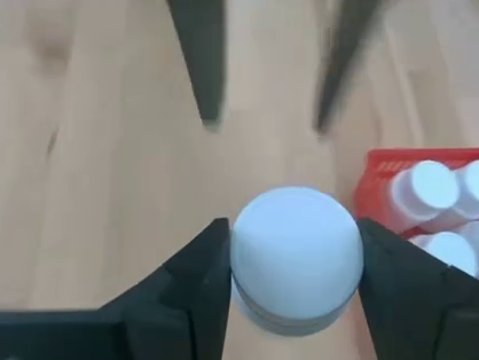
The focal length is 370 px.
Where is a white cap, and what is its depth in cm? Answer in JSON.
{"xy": [297, 264], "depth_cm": 9.4}
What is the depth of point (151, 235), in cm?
28.2
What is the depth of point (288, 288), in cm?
9.2
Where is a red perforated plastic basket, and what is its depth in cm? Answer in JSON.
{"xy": [389, 161], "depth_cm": 28.4}
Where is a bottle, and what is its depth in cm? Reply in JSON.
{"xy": [424, 186], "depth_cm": 25.2}
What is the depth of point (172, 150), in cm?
31.1
